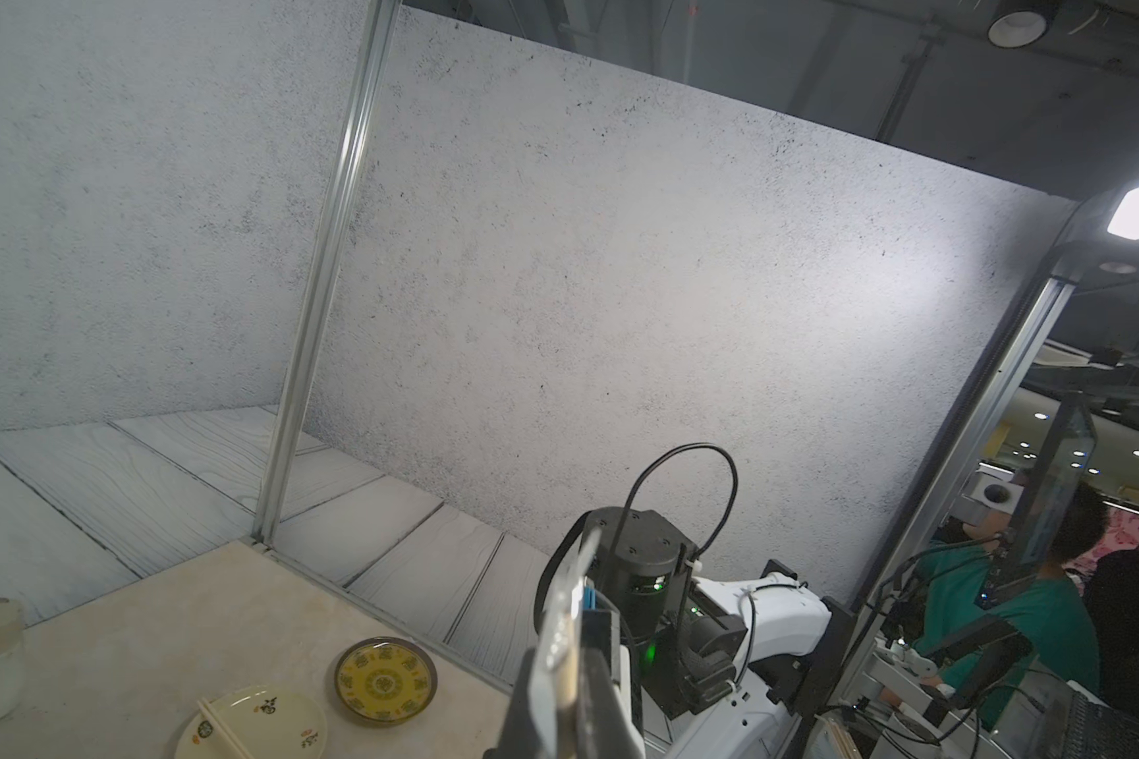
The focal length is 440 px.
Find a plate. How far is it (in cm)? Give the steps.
Location: (383, 675)
Edge pixels: (342, 701), (430, 657)
Apparent size = √((430 − 342)² + (701 − 657)²) = 98 px
Real size ≈ 14.1 cm
Depth = focal length × real size ÷ apparent size = 440 × 14.1 ÷ 98 = 63.3 cm
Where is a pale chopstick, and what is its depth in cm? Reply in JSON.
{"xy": [207, 713], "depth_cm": 53.0}
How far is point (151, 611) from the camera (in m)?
0.633
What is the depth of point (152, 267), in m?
0.565
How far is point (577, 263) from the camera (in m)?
0.711
